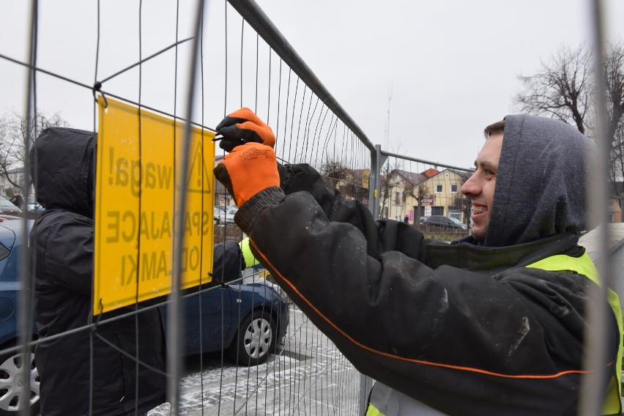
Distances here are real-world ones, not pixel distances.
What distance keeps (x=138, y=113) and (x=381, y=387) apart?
1.02 meters

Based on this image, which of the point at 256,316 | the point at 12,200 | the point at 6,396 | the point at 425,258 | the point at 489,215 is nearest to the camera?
the point at 12,200

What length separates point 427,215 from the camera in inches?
161

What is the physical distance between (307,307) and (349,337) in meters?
0.11

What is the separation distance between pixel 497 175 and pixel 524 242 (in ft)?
0.69

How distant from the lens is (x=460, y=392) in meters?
1.01

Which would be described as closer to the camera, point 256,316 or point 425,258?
point 425,258

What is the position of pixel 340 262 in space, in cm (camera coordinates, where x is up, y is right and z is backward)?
(-12, 6, -99)

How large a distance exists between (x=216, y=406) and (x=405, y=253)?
2520 mm

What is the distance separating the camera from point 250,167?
1120mm

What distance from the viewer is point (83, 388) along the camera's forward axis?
1.77 m

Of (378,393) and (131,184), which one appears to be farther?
(378,393)

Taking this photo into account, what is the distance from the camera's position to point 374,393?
139 centimetres

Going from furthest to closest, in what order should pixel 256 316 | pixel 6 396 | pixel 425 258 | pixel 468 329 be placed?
pixel 256 316
pixel 6 396
pixel 425 258
pixel 468 329

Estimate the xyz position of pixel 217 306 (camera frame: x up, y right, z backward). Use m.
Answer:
(-0.84, -0.81, -3.84)

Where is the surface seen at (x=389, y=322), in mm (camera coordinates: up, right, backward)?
(-247, 167, -971)

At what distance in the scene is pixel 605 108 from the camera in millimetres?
395

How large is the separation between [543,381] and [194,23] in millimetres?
1053

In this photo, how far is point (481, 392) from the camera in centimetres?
101

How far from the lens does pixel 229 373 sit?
4.50 m

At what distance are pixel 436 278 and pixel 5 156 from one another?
1023mm

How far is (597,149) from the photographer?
1.29ft

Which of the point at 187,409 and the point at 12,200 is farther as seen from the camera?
the point at 187,409
